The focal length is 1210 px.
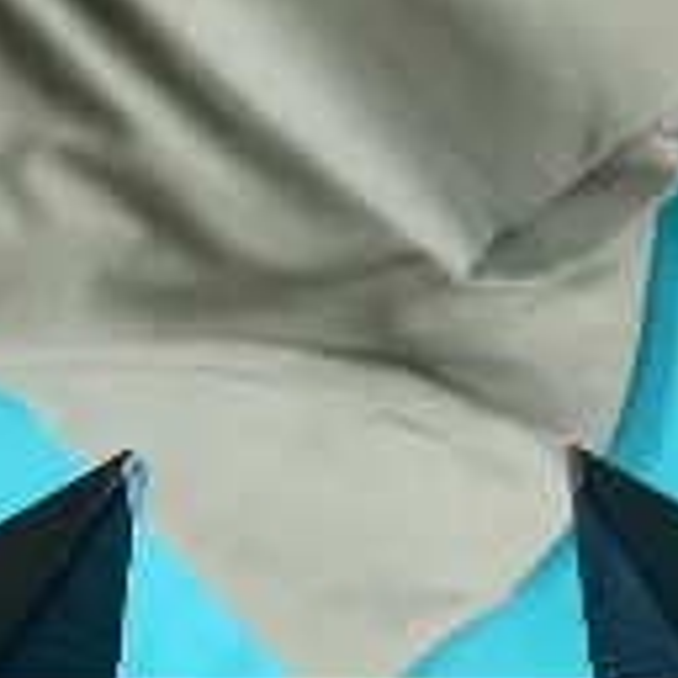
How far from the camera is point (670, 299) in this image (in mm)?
261

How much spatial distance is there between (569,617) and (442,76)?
0.131m

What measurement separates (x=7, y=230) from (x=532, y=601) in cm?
15.3

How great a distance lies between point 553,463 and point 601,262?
0.152 ft

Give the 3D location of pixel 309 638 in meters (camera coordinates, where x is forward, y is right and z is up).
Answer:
(0.316, -0.008, -0.077)

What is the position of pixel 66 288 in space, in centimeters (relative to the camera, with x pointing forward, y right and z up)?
(28.7, -6.5, 1.2)

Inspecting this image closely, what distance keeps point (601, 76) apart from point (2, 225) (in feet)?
0.465

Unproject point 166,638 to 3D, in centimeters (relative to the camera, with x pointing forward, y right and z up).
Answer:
(33.6, -4.8, -8.3)

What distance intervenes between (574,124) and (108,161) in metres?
0.107

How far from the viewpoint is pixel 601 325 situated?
0.265 meters

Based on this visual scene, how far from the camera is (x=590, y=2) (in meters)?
0.238

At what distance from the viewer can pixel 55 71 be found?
10.91 inches

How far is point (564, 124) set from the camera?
247mm

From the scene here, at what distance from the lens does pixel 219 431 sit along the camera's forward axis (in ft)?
0.997

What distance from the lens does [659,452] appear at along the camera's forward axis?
27.1 centimetres

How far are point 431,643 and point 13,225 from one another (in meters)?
0.144

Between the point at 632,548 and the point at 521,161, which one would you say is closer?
the point at 632,548

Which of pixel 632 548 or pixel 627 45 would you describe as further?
pixel 627 45

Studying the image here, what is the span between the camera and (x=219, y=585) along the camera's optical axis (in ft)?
1.049

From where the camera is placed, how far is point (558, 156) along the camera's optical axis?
249 millimetres
